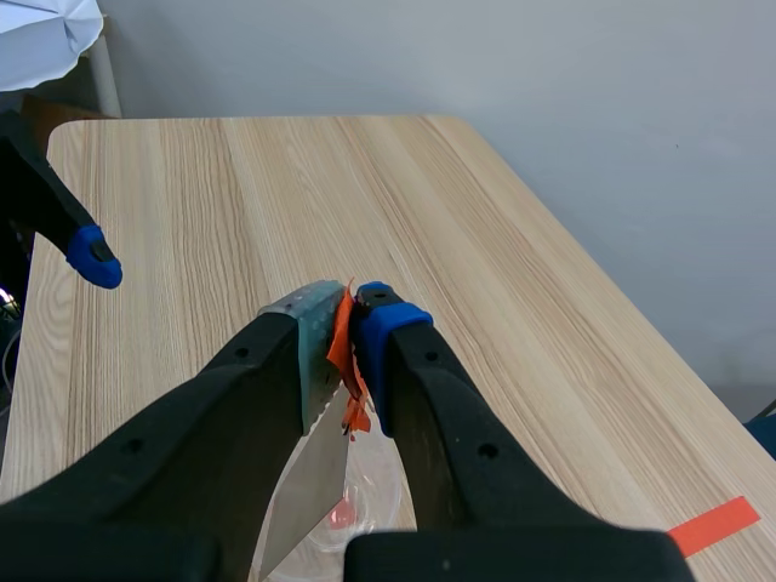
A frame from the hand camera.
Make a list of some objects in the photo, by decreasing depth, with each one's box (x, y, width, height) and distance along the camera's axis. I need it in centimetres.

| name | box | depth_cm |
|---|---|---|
| red tape strip | [668, 497, 92, 61] | 36.1 |
| clear plastic cup | [268, 412, 133, 170] | 33.6 |

